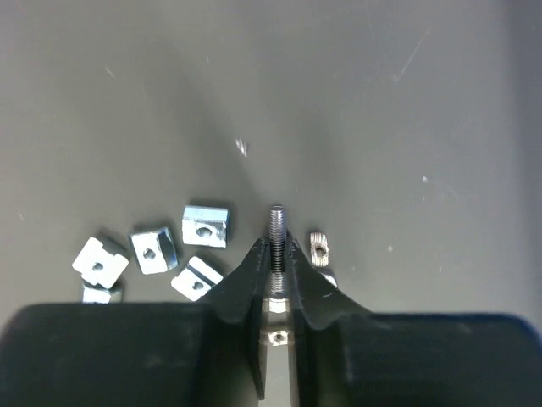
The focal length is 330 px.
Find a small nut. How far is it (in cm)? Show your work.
Pixel: (204, 224)
Opposite edges: (182, 224), (226, 228)
Apparent size = sqrt((226 - 182)^2 + (228 - 224)^2) = 44 px
Physical size: about 1.9 cm
Distance = focal length * physical size / apparent size = 330 * 1.9 / 44 = 14.2 cm
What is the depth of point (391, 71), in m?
0.12
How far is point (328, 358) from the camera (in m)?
0.04
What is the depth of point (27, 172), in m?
0.14
